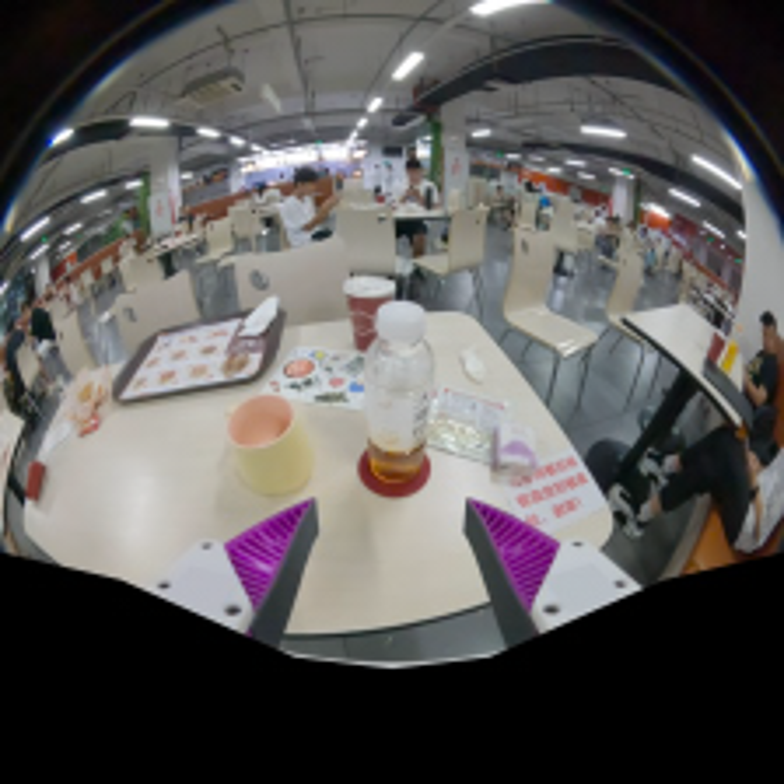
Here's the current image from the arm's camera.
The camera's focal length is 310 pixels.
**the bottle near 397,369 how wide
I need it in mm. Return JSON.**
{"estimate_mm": 53}

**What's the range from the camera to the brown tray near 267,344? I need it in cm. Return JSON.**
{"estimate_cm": 55}

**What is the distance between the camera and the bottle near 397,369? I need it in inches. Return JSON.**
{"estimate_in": 10}

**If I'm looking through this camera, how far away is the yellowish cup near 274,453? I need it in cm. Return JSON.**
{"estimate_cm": 29}

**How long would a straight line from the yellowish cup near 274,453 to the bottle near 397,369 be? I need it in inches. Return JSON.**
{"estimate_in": 6}

